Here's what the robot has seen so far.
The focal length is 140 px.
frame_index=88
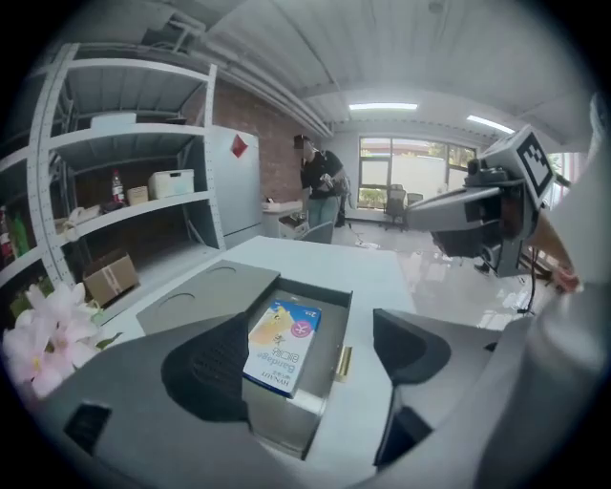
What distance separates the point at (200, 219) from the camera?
100.6 centimetres.
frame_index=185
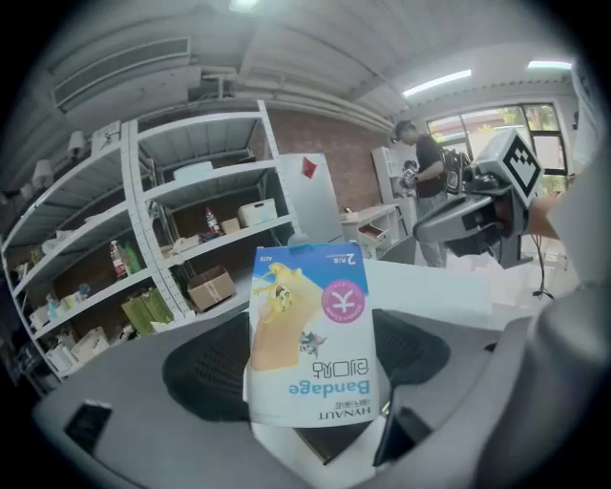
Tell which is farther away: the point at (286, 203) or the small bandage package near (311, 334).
The point at (286, 203).
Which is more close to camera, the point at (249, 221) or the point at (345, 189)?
The point at (249, 221).
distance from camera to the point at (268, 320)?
8.2 centimetres.
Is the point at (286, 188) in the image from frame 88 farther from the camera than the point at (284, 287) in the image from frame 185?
Yes.
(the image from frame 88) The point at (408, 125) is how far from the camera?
262.6 centimetres.
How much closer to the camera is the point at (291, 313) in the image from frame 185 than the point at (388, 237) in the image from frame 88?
269.1 centimetres.
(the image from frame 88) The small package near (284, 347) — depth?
16.4 centimetres.
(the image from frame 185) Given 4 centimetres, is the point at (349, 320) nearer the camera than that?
No.
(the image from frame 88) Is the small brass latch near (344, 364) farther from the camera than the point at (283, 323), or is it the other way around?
The point at (283, 323).
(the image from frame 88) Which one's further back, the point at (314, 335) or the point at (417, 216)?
The point at (314, 335).
